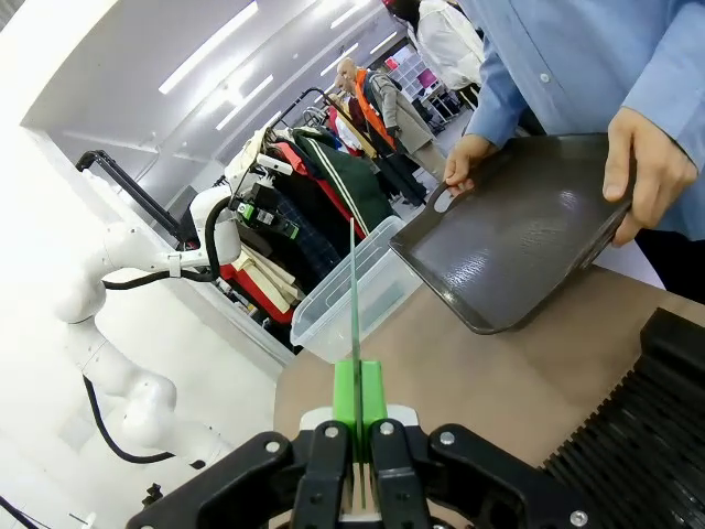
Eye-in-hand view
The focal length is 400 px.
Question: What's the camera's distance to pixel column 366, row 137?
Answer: I'd say 3.36 meters.

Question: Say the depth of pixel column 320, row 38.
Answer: Pixel column 320, row 38 sits about 4.66 meters away.

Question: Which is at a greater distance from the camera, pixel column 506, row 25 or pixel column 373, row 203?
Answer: Pixel column 373, row 203 is more distant.

